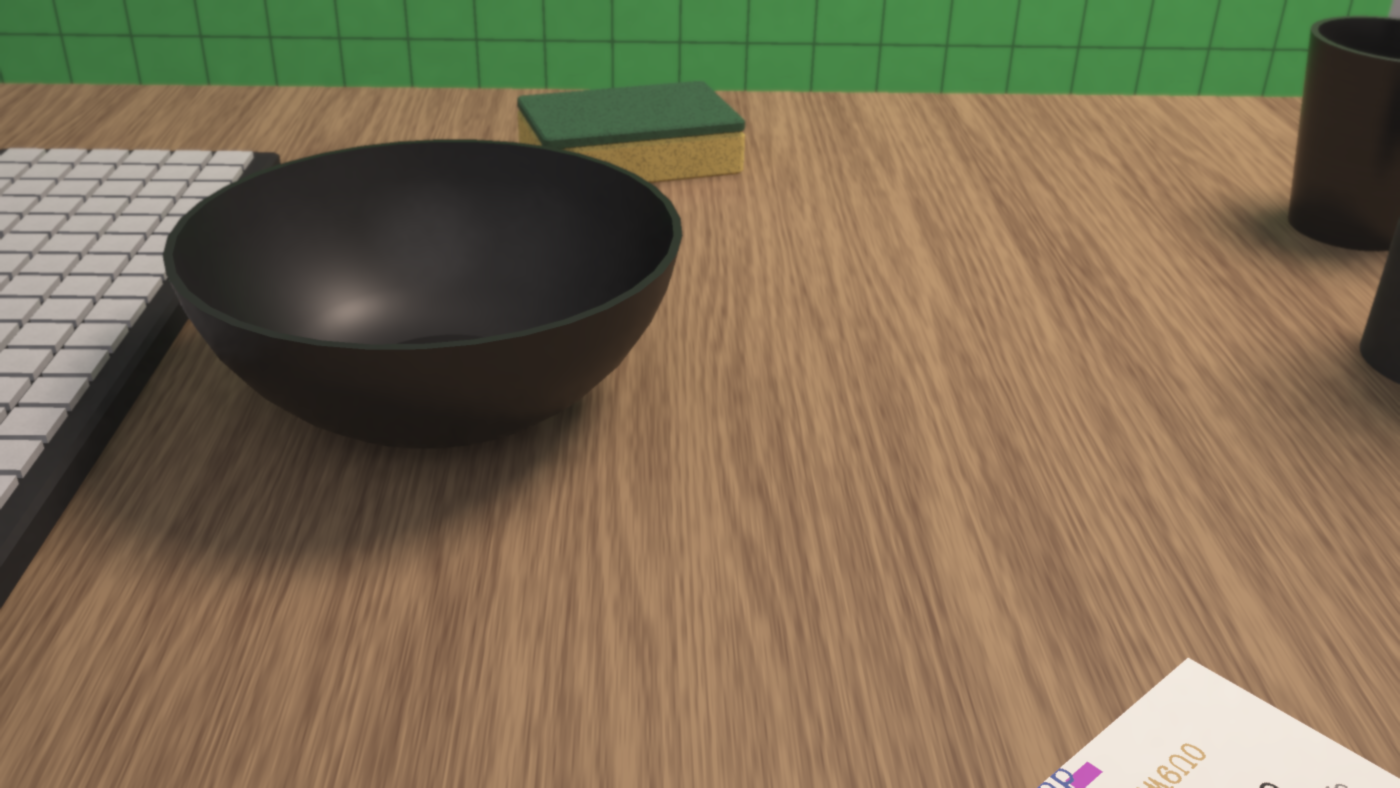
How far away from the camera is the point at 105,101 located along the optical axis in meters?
0.72

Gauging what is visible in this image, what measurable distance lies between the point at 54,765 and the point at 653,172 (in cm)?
39.6

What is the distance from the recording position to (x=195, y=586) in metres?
0.38

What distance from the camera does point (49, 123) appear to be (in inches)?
27.25

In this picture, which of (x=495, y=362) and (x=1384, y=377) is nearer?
(x=495, y=362)

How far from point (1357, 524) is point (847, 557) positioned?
0.16 metres

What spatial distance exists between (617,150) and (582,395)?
0.23 meters

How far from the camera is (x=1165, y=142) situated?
2.320 feet

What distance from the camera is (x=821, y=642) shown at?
361 mm

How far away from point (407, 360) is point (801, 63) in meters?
0.70

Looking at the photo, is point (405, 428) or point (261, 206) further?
point (261, 206)

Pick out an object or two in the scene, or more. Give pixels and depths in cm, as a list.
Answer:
- sponge (641, 128): 62.5 cm

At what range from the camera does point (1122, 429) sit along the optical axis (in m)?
0.46

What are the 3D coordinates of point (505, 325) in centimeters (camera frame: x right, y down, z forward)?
(-7.3, -2.6, 50.1)

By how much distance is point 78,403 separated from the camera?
1.414 feet

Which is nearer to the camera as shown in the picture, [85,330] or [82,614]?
[82,614]

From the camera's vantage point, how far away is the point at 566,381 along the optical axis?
1.321 ft

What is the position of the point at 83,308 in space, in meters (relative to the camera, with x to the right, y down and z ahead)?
(-0.223, -0.031, 0.481)
